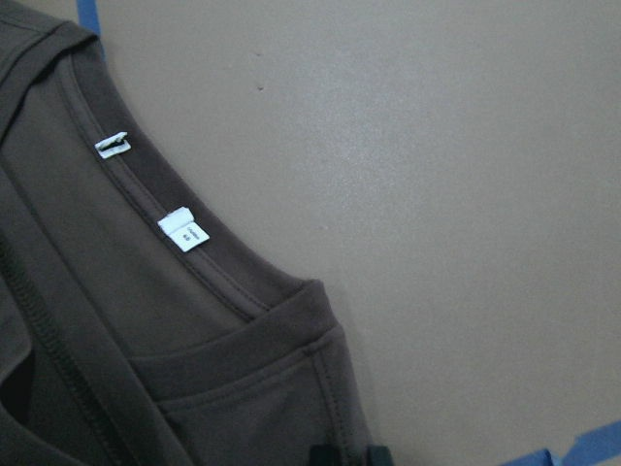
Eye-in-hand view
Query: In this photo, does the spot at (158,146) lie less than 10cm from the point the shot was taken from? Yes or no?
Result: No
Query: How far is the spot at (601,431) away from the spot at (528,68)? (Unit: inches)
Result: approx 6.5in
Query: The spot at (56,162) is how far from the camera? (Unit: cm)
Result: 20.4cm or so.
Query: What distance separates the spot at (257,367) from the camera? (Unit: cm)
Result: Somewhere near 16.4cm.
